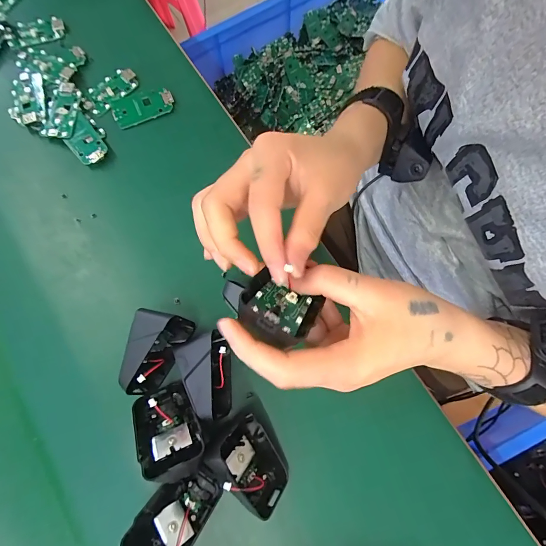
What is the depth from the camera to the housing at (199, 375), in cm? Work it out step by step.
Opposite edges: (196, 337), (223, 416)
Actual size across the view ~ 6.8 cm
Size in pixels = sqrt((223 - 196)**2 + (416 - 337)**2) = 83 px
Focal length ~ 330 px
Depth = focal length * actual size / size in pixels = 330 * 6.8 / 83 = 27.0 cm
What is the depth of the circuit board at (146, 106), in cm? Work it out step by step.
Opposite edges: (113, 117), (172, 96)
Actual size across the view ~ 6.7 cm
Size in pixels = sqrt((172 - 113)**2 + (117 - 96)**2) = 63 px
Depth = focal length * actual size / size in pixels = 330 * 6.7 / 63 = 35.1 cm
